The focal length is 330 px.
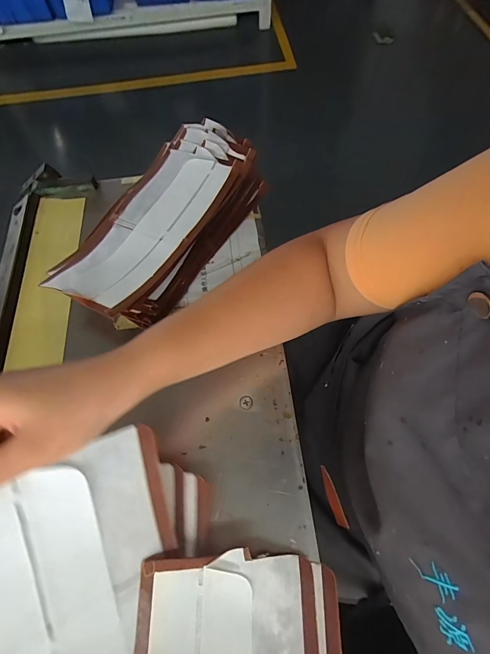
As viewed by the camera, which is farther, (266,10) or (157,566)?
(266,10)

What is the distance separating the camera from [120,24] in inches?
75.75

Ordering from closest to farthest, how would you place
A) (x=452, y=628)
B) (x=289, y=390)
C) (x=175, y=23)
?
(x=452, y=628), (x=289, y=390), (x=175, y=23)

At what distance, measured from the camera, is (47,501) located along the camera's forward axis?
0.684ft

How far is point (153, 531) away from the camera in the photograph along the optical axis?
0.806ft

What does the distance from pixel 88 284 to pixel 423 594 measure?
337 millimetres

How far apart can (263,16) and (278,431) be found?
2580mm

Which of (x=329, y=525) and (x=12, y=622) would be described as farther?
(x=329, y=525)

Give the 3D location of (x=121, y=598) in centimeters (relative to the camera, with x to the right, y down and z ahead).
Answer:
(-8.4, 18.6, 22.7)

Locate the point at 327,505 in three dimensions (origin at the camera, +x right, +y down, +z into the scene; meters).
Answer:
(0.099, 0.214, 0.397)

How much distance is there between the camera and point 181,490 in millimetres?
274

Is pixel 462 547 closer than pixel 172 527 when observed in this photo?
Yes

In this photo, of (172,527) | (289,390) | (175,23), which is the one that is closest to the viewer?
(172,527)

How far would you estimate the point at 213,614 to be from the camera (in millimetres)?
237

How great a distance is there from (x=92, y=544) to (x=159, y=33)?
2.65m

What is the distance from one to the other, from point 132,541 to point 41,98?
2.71 metres

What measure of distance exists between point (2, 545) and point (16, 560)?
13 mm

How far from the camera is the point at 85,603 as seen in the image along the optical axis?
0.22m

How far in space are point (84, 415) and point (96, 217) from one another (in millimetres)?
314

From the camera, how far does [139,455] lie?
0.787 ft

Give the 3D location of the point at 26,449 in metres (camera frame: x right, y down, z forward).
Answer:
(-0.119, 0.067, 0.181)

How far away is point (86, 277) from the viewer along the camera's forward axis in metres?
0.32

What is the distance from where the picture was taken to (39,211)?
1.384 feet
